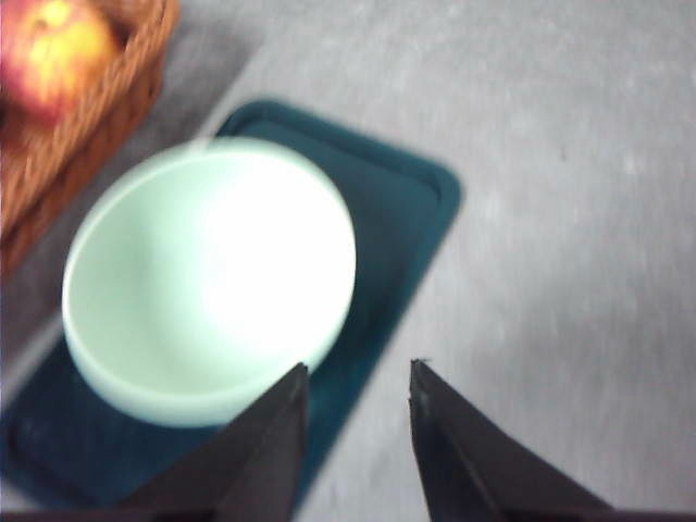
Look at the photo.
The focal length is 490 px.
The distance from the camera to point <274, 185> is 24.3 cm.
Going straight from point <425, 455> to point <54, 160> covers 22.3 cm.
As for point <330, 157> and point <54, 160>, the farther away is point <330, 157>.
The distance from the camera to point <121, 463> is 24.3 cm.
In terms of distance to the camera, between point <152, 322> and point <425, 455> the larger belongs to point <152, 322>.
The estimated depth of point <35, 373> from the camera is 26.1 cm.
